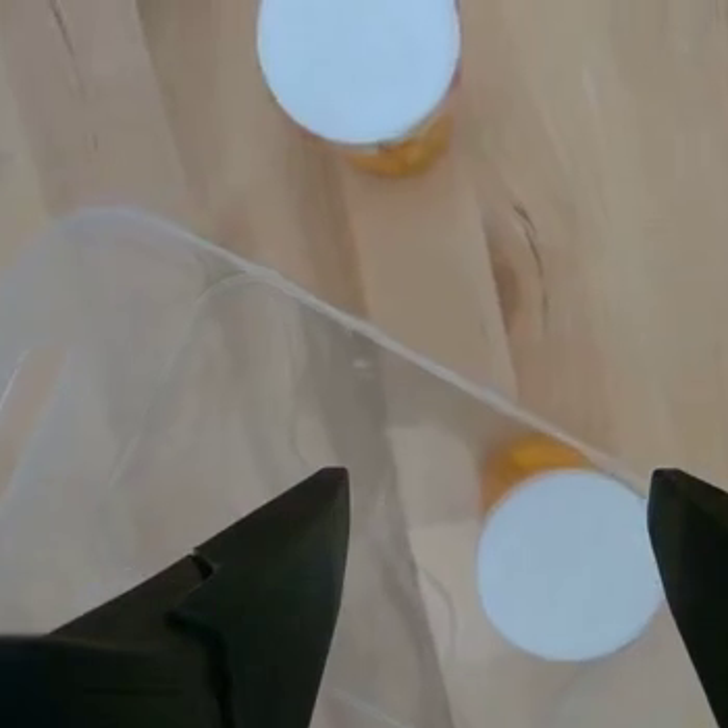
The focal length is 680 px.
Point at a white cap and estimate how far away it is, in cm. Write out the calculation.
Location: (358, 55)
Opposite edges: (263, 72), (454, 72)
Apparent span = 454 − 263 = 191 px
True span ≈ 4.2 cm
Depth = focal length × true span / apparent span = 680 × 4.2 / 191 = 15.0 cm
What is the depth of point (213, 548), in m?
0.076
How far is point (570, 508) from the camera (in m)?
0.160
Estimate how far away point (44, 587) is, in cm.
23.7
